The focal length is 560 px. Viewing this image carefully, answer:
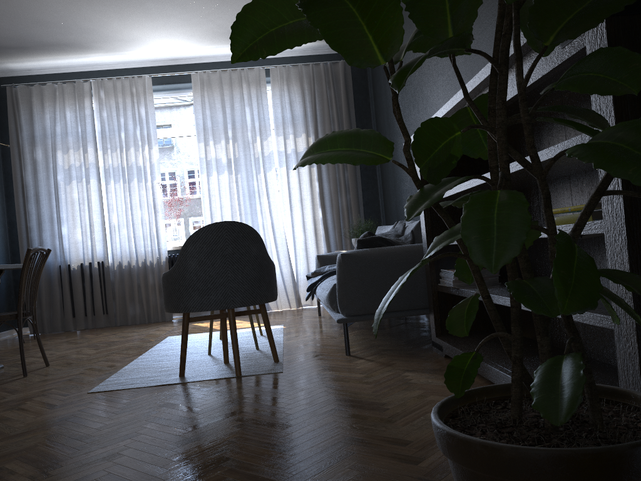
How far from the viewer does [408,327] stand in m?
4.03

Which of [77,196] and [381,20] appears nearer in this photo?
[381,20]

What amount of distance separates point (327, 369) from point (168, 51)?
15.4 ft

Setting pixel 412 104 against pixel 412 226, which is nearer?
pixel 412 226

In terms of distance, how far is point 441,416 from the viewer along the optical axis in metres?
0.99

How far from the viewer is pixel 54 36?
5.52 metres

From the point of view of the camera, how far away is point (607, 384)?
1.79 meters

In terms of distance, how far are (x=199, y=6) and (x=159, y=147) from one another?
197 cm

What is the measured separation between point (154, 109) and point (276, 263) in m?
2.39

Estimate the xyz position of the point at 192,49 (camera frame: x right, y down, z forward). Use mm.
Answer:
(-1431, -2230, 6204)

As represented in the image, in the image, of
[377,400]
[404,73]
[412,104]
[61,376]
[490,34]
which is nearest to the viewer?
[404,73]

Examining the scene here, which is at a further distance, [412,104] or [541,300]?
[412,104]

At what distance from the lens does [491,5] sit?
289 cm

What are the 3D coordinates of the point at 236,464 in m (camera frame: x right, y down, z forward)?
(-0.25, 0.64, 1.64)

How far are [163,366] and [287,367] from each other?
851mm

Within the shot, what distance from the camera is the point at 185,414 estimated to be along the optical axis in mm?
2254

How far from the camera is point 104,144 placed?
6.19 metres

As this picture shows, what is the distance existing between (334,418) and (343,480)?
549 mm

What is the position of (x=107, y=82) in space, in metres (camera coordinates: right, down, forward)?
(-2.39, -1.87, 6.24)

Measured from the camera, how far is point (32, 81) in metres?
6.36

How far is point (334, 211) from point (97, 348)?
9.76 ft

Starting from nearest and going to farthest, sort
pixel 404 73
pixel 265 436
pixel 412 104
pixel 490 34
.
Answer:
1. pixel 404 73
2. pixel 265 436
3. pixel 490 34
4. pixel 412 104

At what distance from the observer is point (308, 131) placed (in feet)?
20.8
